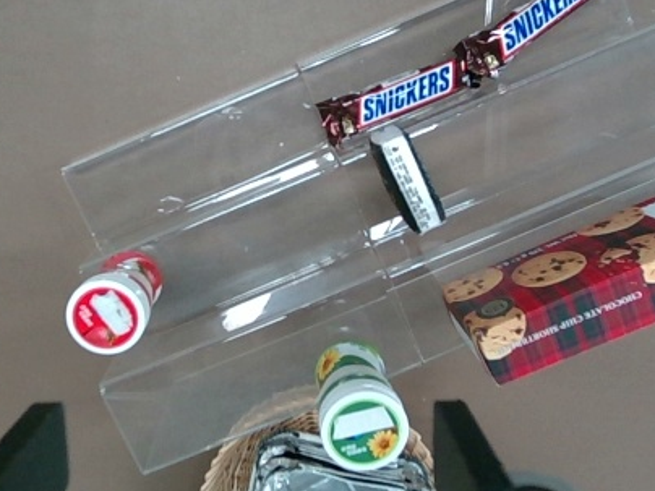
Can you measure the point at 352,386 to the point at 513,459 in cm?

Approximately 36.6 cm.

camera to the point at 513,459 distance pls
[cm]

Approximately 65.9 cm.

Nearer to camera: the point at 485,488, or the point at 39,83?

The point at 485,488.

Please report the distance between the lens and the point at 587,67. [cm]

Approximately 56.6 cm.

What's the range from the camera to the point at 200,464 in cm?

Approximately 63.8 cm.

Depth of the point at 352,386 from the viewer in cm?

Approximately 35.9 cm.

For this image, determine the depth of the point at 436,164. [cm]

Approximately 58.4 cm.

